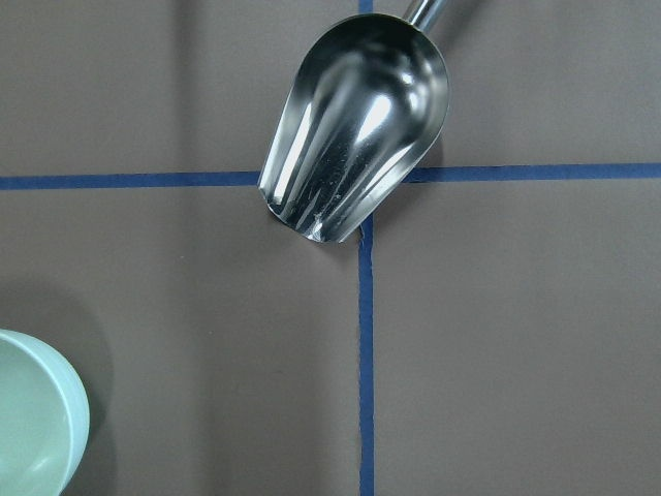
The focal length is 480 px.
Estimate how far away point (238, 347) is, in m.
0.34
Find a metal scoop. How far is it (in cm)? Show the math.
Location: (356, 124)
Endpoints: (292, 86), (433, 142)
Apparent size = √((433 − 292)² + (142 − 86)²) = 152 px
True size ≈ 9.6 cm
Distance from the camera = focal length × true size ÷ apparent size = 480 × 9.6 ÷ 152 = 30.3 cm
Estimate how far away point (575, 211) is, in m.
0.32
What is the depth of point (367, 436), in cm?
33.5
